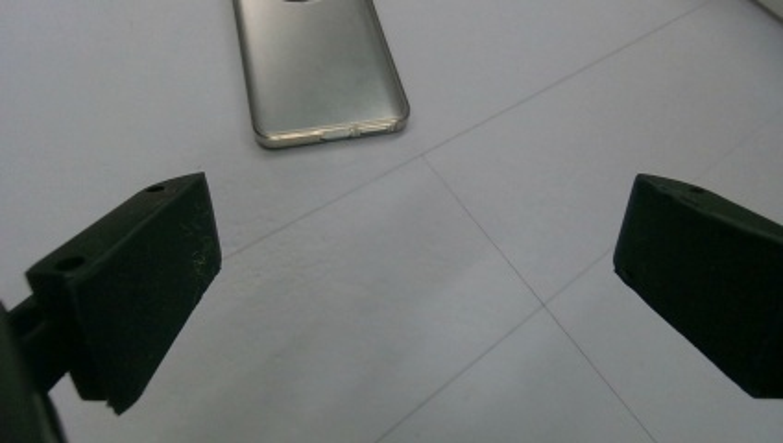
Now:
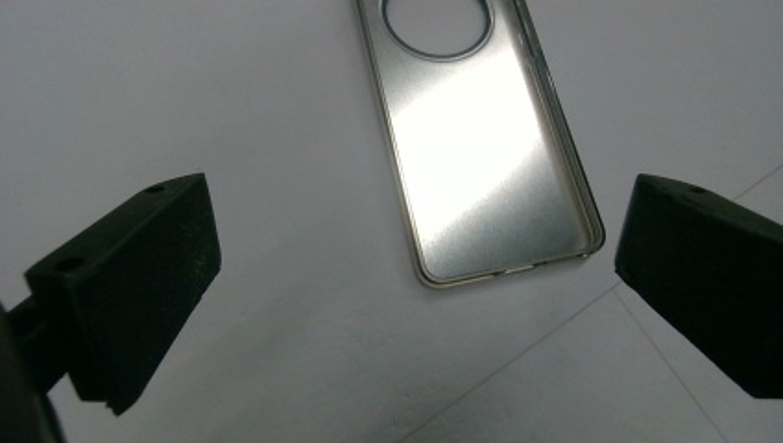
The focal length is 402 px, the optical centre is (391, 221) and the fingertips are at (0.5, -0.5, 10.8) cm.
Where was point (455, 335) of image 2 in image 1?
[284, 182]
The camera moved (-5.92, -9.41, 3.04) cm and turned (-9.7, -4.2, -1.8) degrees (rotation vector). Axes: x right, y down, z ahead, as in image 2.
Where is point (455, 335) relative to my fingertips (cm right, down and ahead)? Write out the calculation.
Match in image 1: (284, 182)
Lens distortion: small
With the camera's turn undone = (284, 182) rotated by (9.7, 4.2, 1.8) degrees = (315, 110)
Parallax in y = 110 − 335 = -225 px
Pixels from centre = 110 − 221 = -111 px
Depth = (focal length × move down − pixels from centre × move ahead) / parallax = (402 × (-9.41) − (-111) × 3.04) / (-225) = (-3782.82 − (-337.44)) / (-225) = -3445.38 / (-225) = 15.3 cm
Right of the camera = (x − centre x) × depth / focal length = (455 − 391) × 15.3 / 402 = 2.4 cm
Down from the camera = (y − centre y) × depth / focal length = (335 − 221) × 15.3 / 402 = 4.3 cm
From the fingertips = (right, down, depth) − fingertips = (2.4, 4.3, 15.3) − (0.5, -0.5, 10.8) = (1.9, 4.8, 4.5) cm
Would the fingertips close on that exact spot? no
